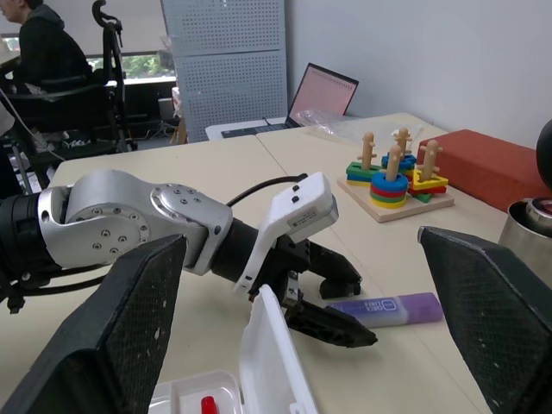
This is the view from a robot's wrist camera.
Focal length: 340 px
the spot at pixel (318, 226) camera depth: 0.243 m
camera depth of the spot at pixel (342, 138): 0.708 m
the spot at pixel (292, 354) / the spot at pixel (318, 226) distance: 0.099 m
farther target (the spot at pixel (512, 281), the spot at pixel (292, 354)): the spot at pixel (292, 354)
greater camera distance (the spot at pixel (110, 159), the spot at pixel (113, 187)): the spot at pixel (110, 159)
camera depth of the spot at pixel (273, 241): 0.245 m
